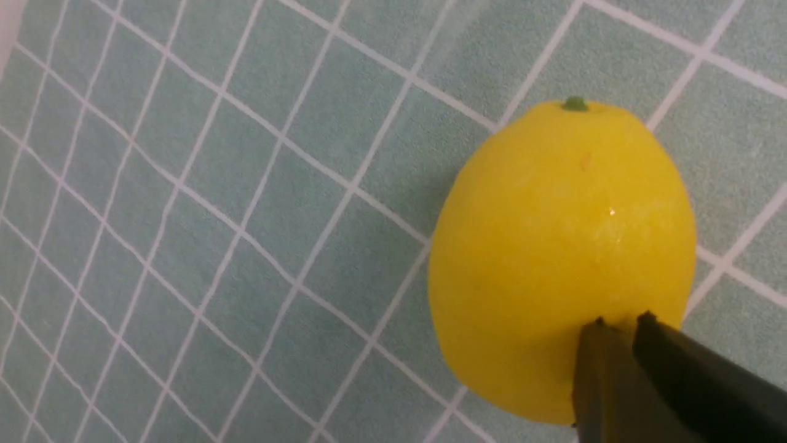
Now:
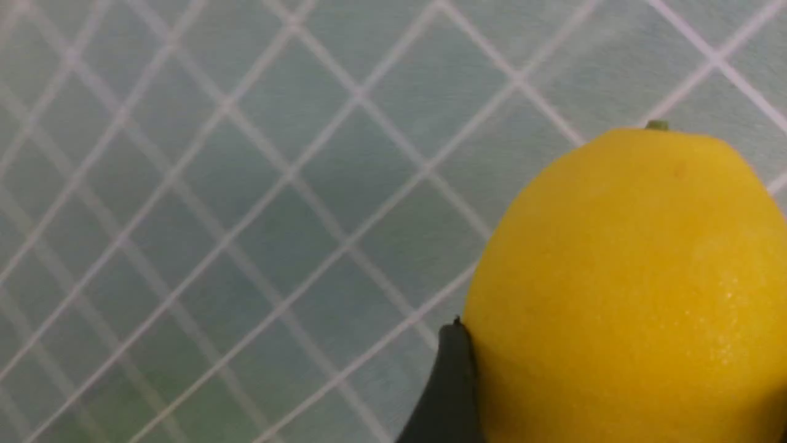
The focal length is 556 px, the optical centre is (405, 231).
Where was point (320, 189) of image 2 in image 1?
[269, 236]
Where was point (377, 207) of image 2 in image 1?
[320, 239]
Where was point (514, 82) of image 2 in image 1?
[408, 81]
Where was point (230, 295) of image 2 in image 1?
[217, 362]
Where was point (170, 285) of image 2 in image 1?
[166, 367]
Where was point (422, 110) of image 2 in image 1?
[336, 133]
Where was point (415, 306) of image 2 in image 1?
[377, 329]
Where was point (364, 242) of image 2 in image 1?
[317, 277]
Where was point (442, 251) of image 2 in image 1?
[387, 265]
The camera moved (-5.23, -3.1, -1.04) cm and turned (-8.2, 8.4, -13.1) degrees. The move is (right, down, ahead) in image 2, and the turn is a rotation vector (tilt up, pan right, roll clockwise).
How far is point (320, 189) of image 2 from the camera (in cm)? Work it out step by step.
Same point in image 1: (269, 236)
Lens distortion: small
With the camera's turn undone = (269, 236) rotated by (8.2, -8.4, 13.1) degrees = (189, 112)
Shift in x = 189 - 320 = -131 px
Pixels from centre = 189 - 405 = -216 px
Depth = (focal length × move right - pixels from centre × move ahead) / shift = (556 × (-5.23) - (-216) × (-1.04)) / (-131) = (-2907.88 - 224.64) / (-131) = -3132.52 / (-131) = 23.9 cm
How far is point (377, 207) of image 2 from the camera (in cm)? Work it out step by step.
Same point in image 1: (320, 239)
Lens distortion: small
With the camera's turn undone = (320, 239) rotated by (8.2, -8.4, 13.1) degrees = (243, 128)
Shift in x = 243 - 377 = -134 px
Pixels from centre = 243 - 405 = -162 px
Depth = (focal length × move right - pixels from centre × move ahead) / shift = (556 × (-5.23) - (-162) × (-1.04)) / (-134) = (-2907.88 - 168.48) / (-134) = -3076.36 / (-134) = 23.0 cm
